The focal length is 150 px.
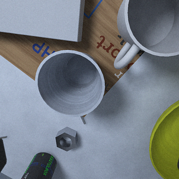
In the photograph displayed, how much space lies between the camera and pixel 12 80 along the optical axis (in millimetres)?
290

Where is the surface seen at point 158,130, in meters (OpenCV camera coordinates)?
(0.126, 0.074, 0.276)

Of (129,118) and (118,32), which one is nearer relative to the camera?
(118,32)

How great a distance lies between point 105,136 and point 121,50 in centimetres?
17.7

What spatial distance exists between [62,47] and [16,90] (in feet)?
0.41

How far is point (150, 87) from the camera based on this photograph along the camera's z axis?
0.27m

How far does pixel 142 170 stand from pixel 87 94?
228mm

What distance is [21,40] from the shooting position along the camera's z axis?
0.26m

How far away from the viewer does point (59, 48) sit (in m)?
0.26

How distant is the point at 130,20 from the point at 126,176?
0.32 meters

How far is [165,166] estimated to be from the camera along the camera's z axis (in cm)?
28.1

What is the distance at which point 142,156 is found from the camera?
32.0 centimetres

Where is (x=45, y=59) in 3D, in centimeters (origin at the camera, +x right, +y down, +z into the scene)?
(-4.9, -3.3, 17.4)

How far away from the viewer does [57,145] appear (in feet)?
1.00

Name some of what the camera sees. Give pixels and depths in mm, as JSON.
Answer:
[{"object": "cup", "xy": [70, 83], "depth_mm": 264}, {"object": "nut", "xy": [65, 143], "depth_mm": 316}, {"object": "mug", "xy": [162, 27], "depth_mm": 233}]

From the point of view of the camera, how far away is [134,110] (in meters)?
0.29

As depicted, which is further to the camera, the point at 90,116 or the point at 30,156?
the point at 30,156
